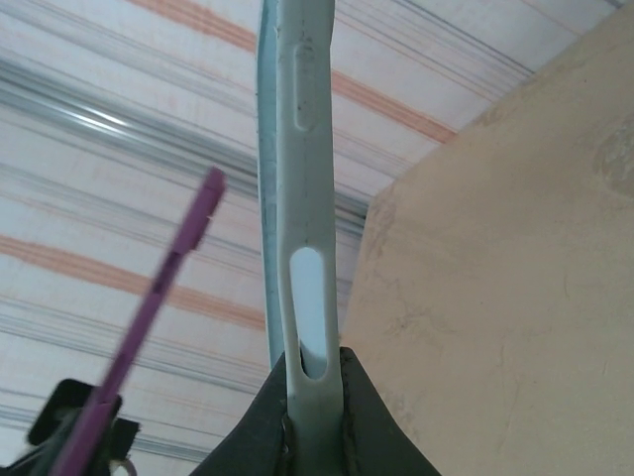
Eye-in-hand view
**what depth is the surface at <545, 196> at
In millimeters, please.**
338

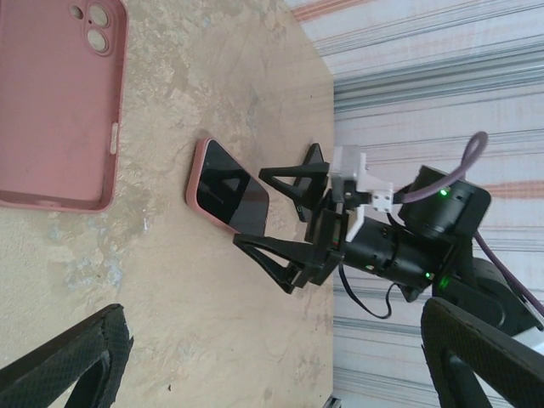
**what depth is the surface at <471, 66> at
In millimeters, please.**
685

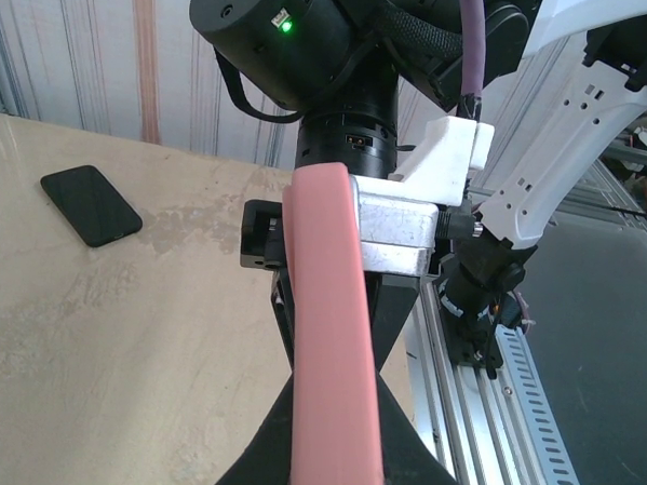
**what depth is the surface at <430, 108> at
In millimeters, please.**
728

